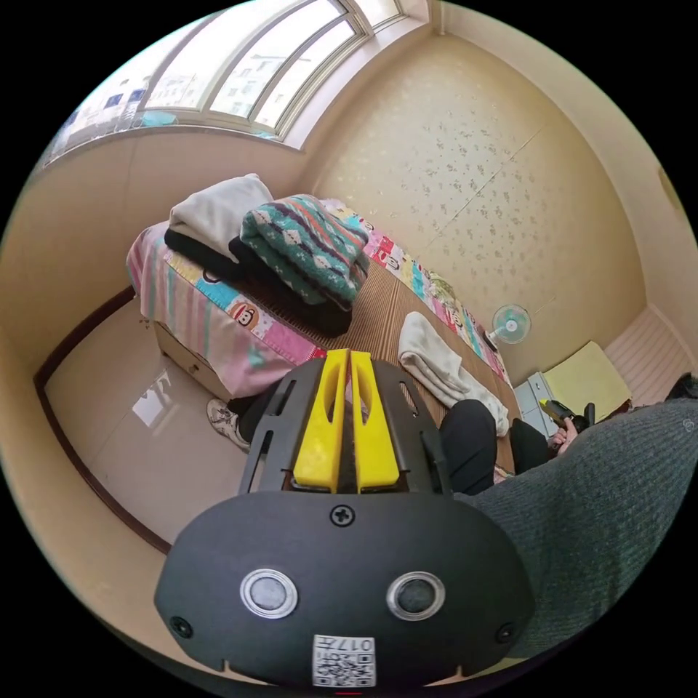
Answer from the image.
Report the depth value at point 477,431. 52.1 cm
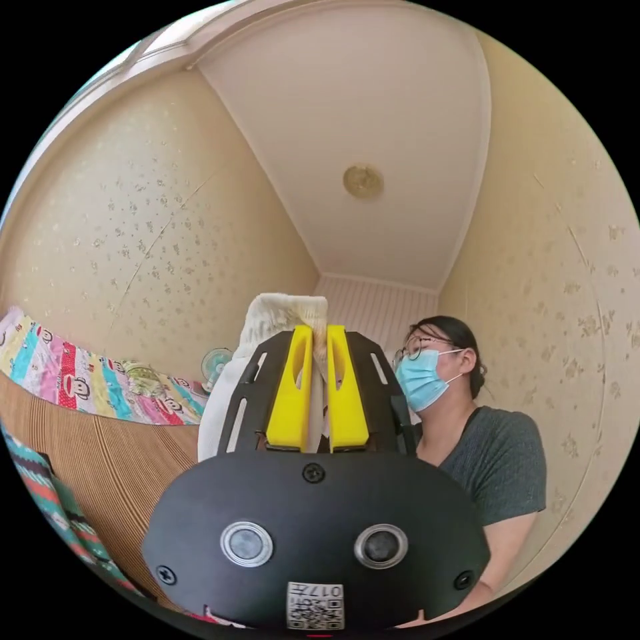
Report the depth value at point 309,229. 253.6 cm
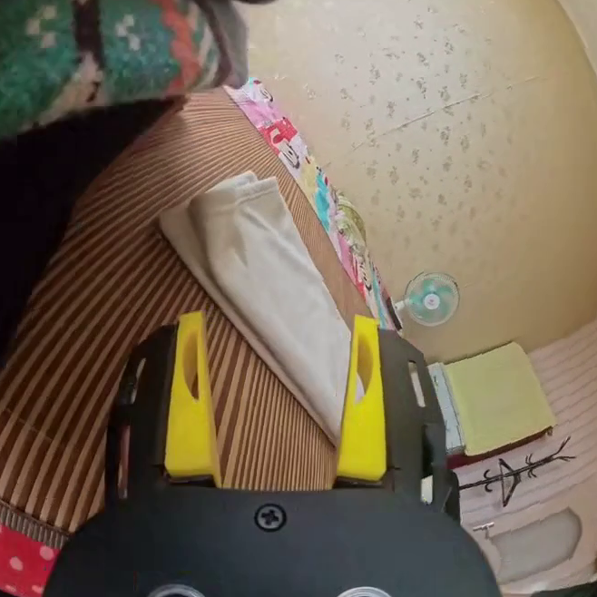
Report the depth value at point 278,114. 112.3 cm
